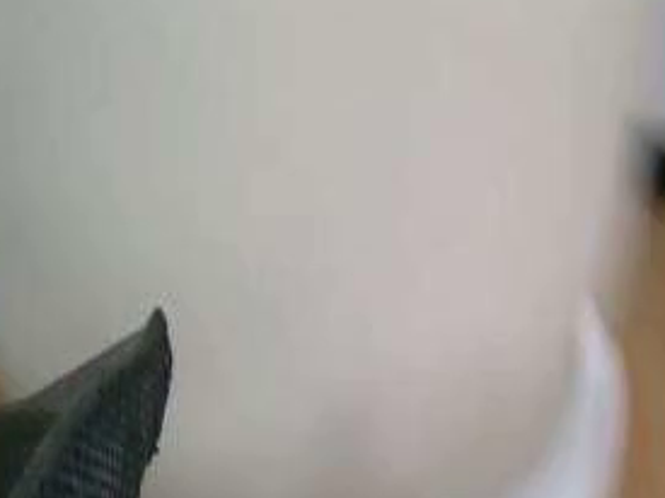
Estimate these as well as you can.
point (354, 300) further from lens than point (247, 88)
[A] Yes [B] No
A
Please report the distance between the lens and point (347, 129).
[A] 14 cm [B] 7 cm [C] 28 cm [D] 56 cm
C
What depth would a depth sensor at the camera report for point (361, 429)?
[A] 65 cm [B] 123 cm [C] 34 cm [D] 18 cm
C
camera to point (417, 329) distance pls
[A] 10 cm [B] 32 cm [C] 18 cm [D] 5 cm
B
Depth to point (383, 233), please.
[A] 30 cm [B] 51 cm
A
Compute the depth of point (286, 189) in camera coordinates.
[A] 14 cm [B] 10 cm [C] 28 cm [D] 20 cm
C
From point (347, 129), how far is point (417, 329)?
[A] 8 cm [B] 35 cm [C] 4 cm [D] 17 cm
A
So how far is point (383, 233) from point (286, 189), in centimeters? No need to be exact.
4 cm
